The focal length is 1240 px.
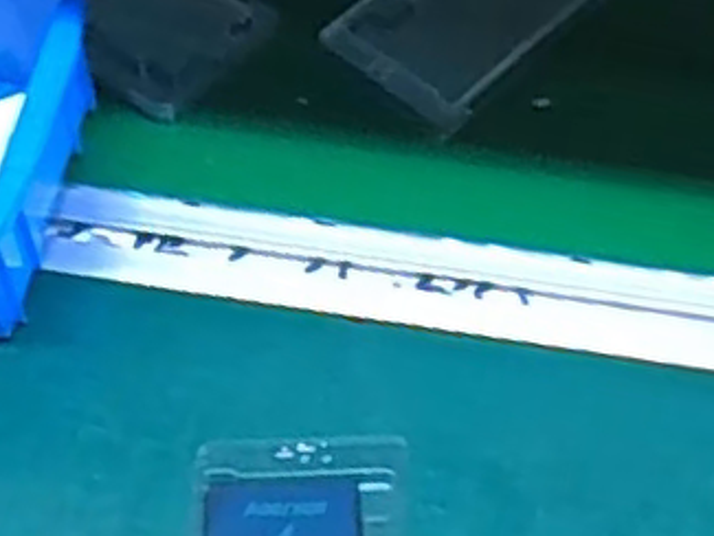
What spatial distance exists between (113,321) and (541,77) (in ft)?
0.692

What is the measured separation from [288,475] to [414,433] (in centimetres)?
4.6

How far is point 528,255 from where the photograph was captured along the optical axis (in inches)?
19.07

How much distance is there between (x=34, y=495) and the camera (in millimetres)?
433

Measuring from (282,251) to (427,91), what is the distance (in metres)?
0.093

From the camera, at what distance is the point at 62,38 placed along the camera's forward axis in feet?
1.510

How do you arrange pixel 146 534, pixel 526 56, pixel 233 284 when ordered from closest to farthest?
pixel 146 534, pixel 233 284, pixel 526 56

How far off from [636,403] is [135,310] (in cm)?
19.1

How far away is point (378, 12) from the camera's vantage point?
55.2cm

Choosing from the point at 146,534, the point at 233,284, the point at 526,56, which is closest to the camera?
the point at 146,534

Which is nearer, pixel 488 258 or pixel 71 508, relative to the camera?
pixel 71 508

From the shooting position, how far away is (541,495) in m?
0.425

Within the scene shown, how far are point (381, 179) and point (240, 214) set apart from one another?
64mm

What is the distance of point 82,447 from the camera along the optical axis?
44.0 cm

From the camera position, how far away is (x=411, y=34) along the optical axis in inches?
21.47

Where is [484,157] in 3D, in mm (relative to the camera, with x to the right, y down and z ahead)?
(55, -48, 533)

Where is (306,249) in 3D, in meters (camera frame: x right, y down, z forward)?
(-0.020, -0.007, 0.495)

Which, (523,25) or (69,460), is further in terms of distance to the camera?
(523,25)

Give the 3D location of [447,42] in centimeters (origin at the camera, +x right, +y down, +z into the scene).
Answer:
(3.9, -9.8, 53.9)

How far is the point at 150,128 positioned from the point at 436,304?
14.2cm

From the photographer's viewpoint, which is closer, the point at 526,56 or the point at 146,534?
the point at 146,534

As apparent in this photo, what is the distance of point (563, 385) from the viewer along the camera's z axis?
1.500 feet

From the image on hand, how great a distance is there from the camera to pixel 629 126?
1.805 ft
